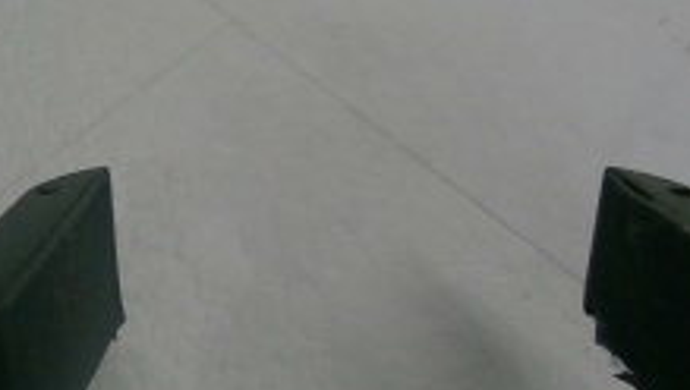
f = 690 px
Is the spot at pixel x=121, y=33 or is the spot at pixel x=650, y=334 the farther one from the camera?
the spot at pixel x=121, y=33
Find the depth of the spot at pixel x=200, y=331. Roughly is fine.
13 centimeters
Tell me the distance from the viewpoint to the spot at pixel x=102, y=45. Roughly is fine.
16 centimeters
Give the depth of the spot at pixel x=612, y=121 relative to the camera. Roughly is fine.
16 centimeters
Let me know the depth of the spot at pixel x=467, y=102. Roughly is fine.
16 centimeters
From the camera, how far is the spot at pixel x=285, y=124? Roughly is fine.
15 centimeters
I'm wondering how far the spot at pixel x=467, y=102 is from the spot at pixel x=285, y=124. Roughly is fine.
4 centimeters
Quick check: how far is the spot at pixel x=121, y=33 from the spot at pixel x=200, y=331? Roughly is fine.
8 centimeters
